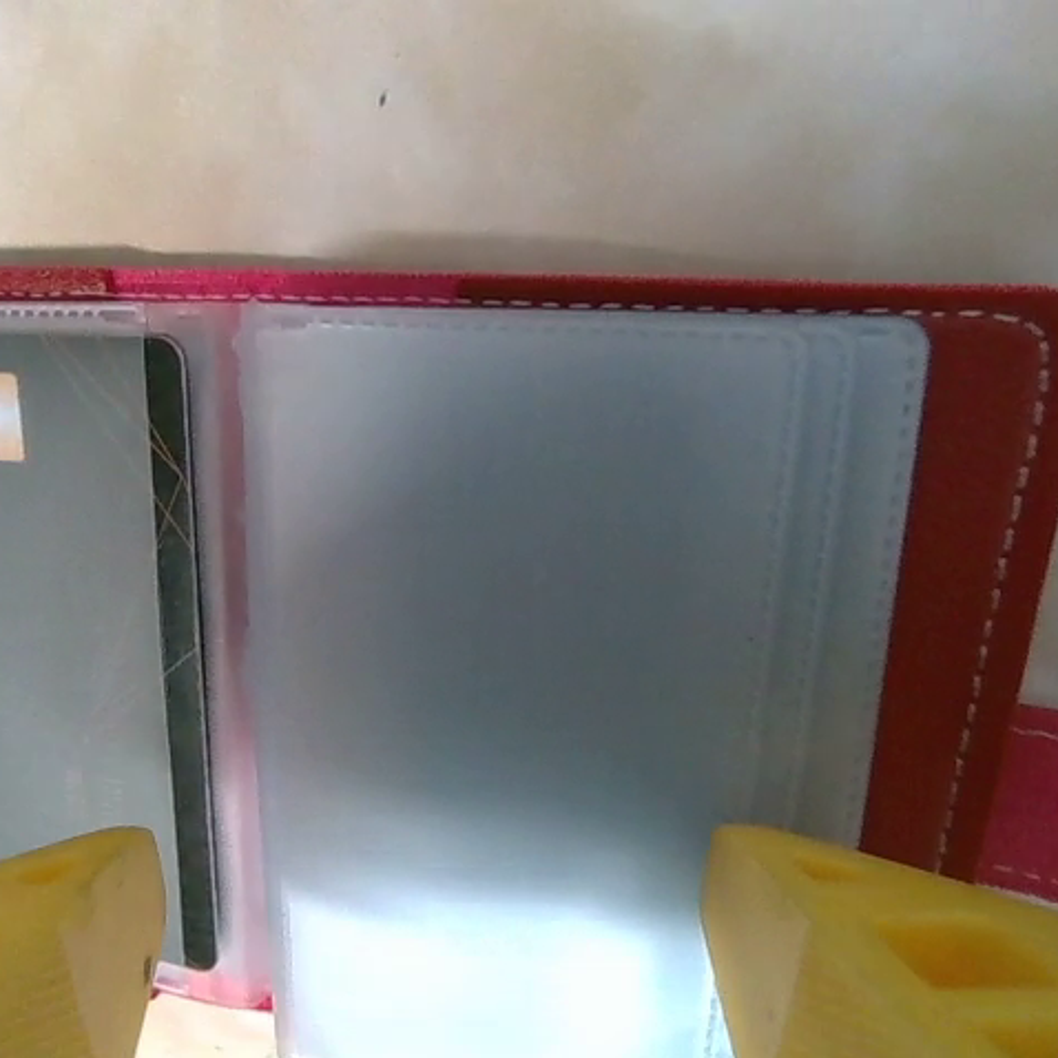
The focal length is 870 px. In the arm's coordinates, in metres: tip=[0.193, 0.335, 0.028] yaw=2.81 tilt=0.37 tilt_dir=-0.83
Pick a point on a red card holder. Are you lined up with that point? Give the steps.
Red card holder: at (1010, 348)
Spot straight below the gripper: (454, 830)
Offset right in the picture ≈ 0.050 m
Offset up in the picture ≈ 0.055 m
Picture right, in the arm's axes = (cos(yaw), sin(yaw)) = (cos(2.81), sin(2.81)) = (-0.946, 0.326)
Picture up, in the arm's axes = (-sin(yaw), cos(yaw)) = (-0.326, -0.946)
Move = offset right × picture right + offset up × picture up = 0.050 × (-0.946, 0.326) + 0.055 × (-0.326, -0.946) = (-0.065, -0.036) m
New position = tip + move = (0.193, 0.335) + (-0.065, -0.036) = (0.128, 0.299) m
Length of the move = √((-0.065)² + (-0.036)²) = 0.074 m
Lined up (within 0.02 m)? 0.074 ≥ 0.02, so no
